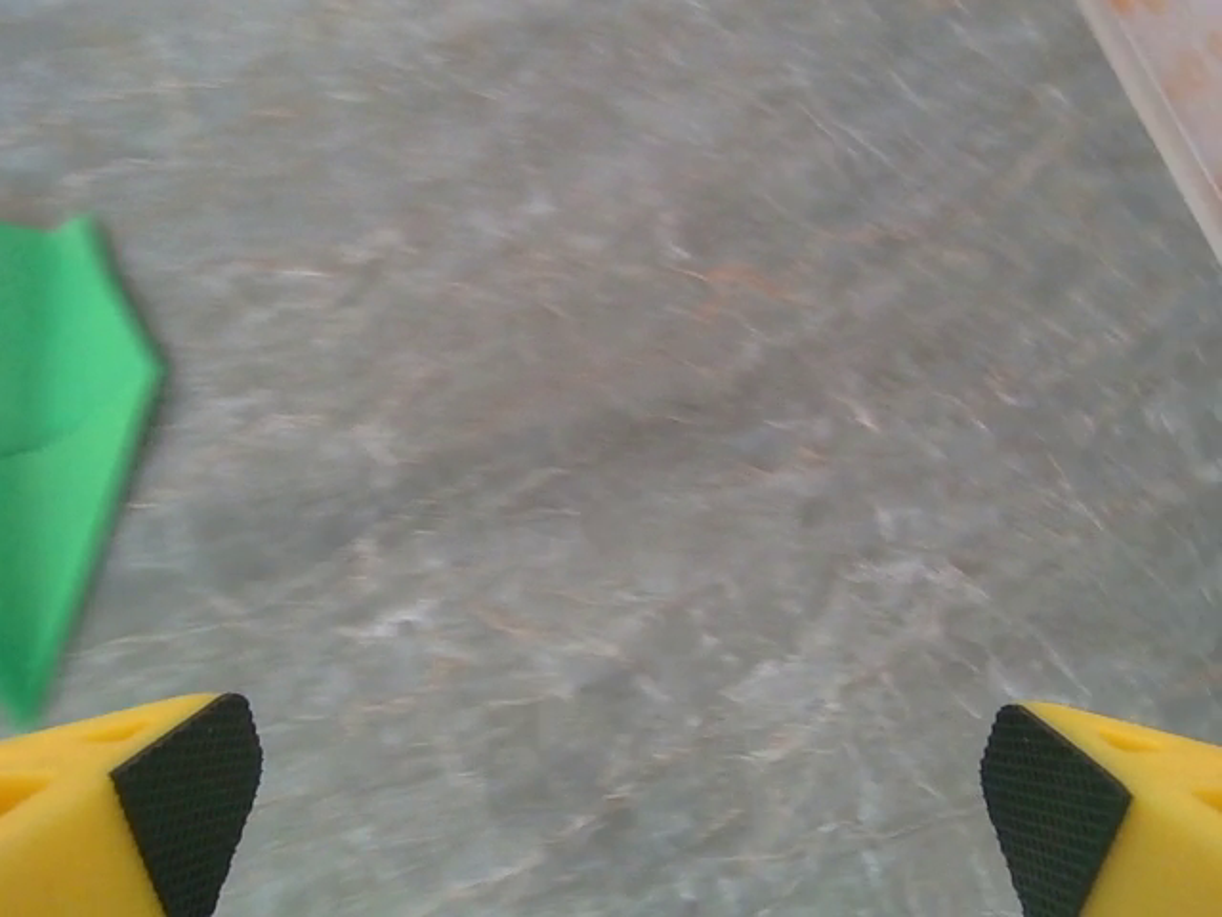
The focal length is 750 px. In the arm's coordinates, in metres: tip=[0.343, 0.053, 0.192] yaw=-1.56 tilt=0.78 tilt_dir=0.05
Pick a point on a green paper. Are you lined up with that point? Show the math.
Green paper: pixel (79, 362)
Spot straight below the gripper: (638, 715)
Error right in the image ≈ -0.219 m
Error up in the image ≈ 0.130 m
Image right, in the arm's axes = (cos(yaw), sin(yaw)) = (cos(-1.56), sin(-1.56)) = (0.011, -1.000)
Image up, in the arm's axes = (-sin(yaw), cos(yaw)) = (1.000, 0.011)
Move = error right × image right + error up × image up = -0.219 × (0.011, -1.000) + 0.130 × (1.000, 0.011) = (0.128, 0.220) m
Target = tip + move = (0.343, 0.053) + (0.128, 0.220) = (0.471, 0.273) m
Distance to move = √(0.128² + 0.220²) = 0.255 m
Lined up (within 0.02 m)? 0.255 ≥ 0.02, so no
